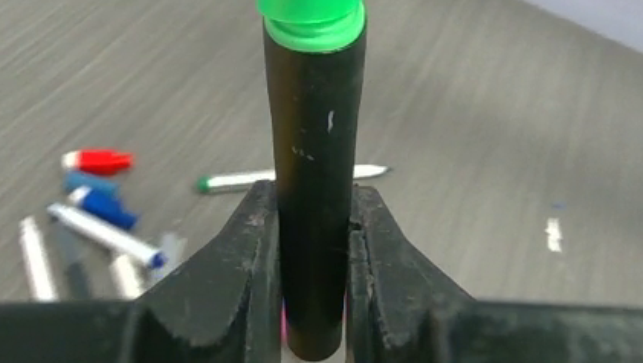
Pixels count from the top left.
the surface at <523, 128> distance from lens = 53 centimetres
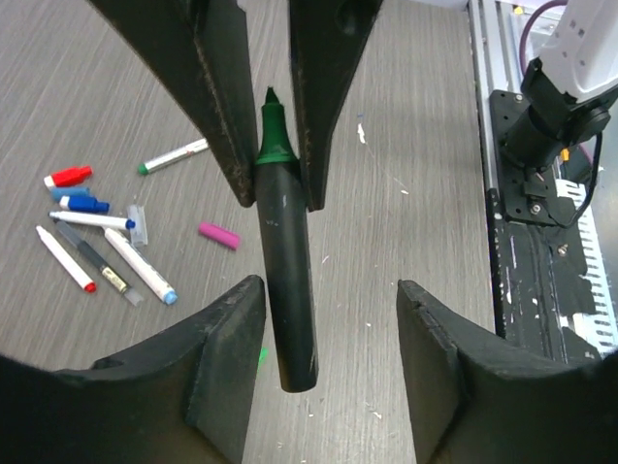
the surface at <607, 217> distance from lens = 48 centimetres
